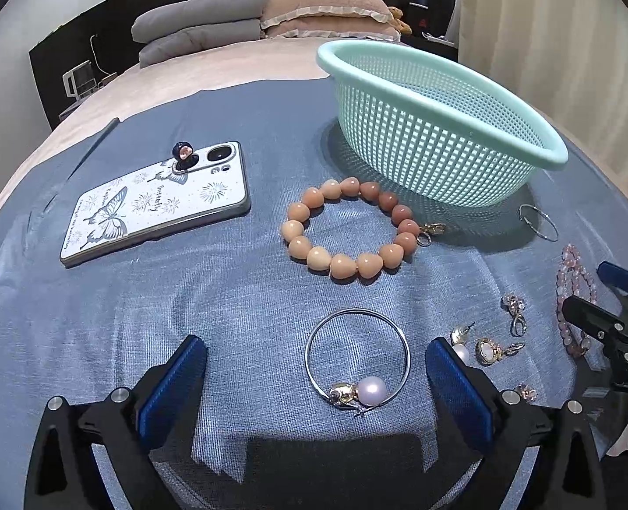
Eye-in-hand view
what is distance of the phone @ (153, 202) to the camera
Not visible? Then just say "absent".
The depth is 16.2 cm.

What depth does the camera see the cloth @ (97, 351) at? Not visible? Then just say "absent".
Roughly 10.0 cm.

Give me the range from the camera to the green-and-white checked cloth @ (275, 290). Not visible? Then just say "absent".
absent

depth of the point at (219, 458)
It's roughly 7.9 cm from the lens.

The point at (483, 464) and the point at (346, 34): which is further from the camera?
It's the point at (346, 34).

